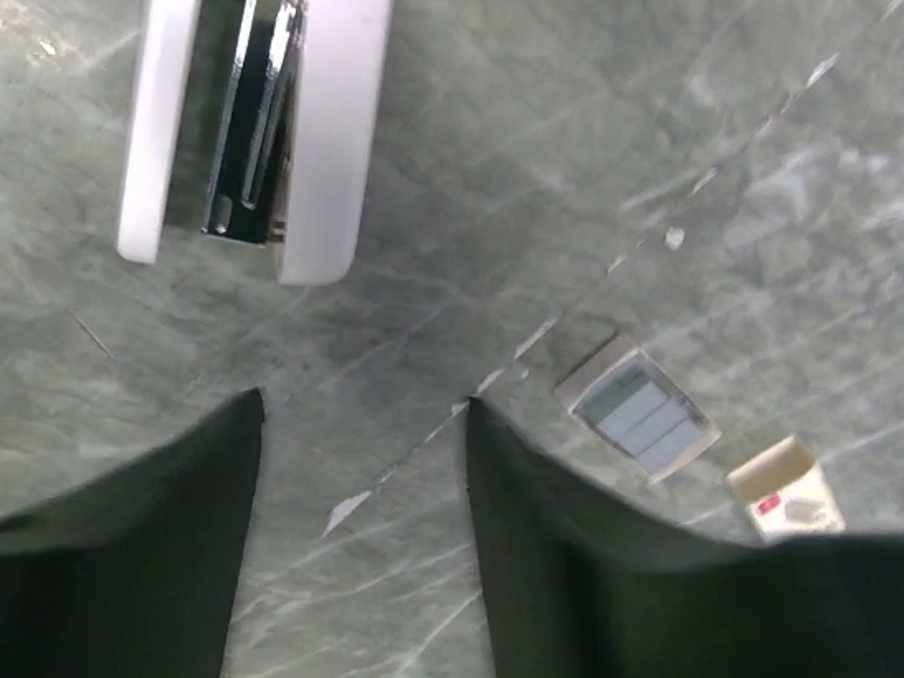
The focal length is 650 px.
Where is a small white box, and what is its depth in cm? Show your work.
Pixel: (780, 487)
Edge pixels: (753, 520), (824, 478)
Size in pixels = sqrt((824 - 753)^2 + (520 - 478)^2) = 82 px
True size: about 3.1 cm
Depth = focal length * true size / size in pixels = 650 * 3.1 / 82 = 24.6 cm
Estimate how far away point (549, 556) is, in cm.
6.6
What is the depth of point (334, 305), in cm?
18.3
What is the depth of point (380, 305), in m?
0.19
